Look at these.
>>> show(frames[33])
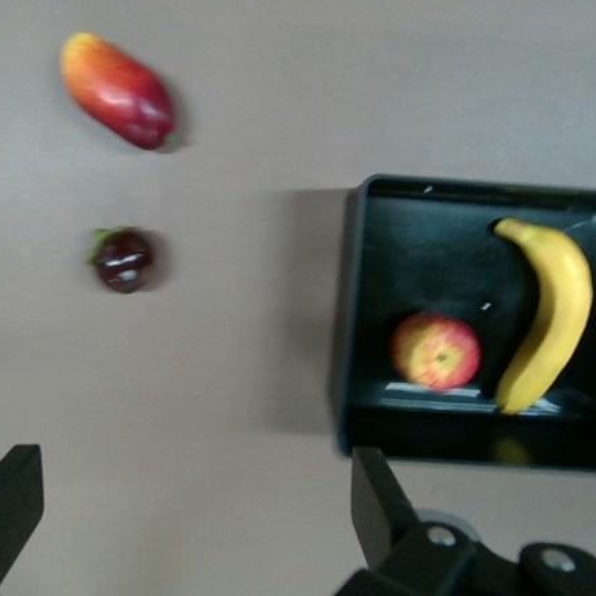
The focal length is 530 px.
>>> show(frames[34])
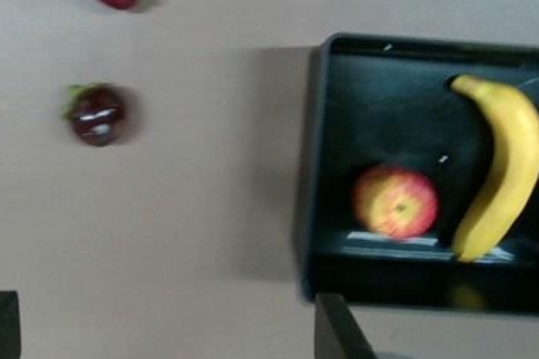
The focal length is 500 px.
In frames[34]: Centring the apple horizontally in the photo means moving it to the left.
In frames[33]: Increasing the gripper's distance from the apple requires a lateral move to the left.
